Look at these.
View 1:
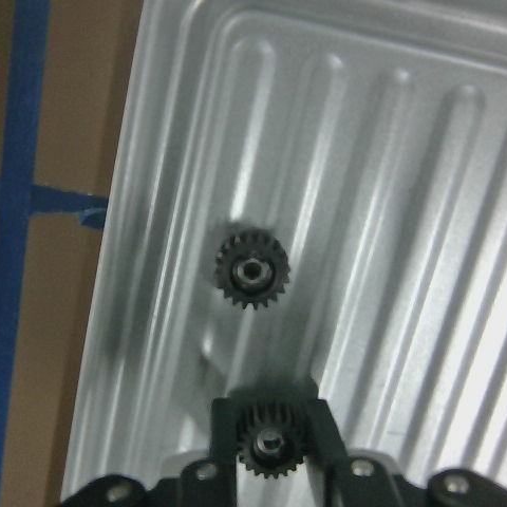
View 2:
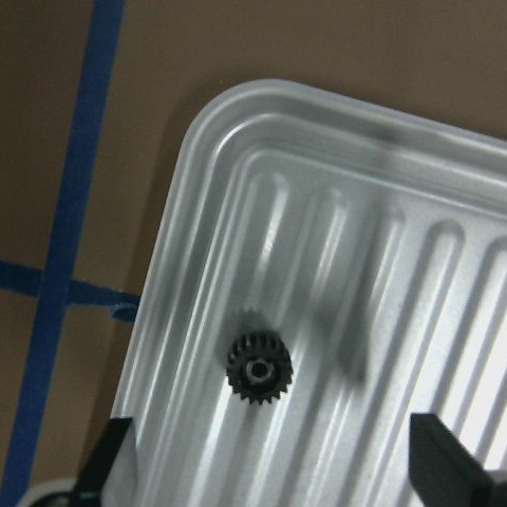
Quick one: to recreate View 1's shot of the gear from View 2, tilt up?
no

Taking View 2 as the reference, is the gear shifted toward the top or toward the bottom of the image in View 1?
toward the top

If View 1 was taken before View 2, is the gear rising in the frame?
no

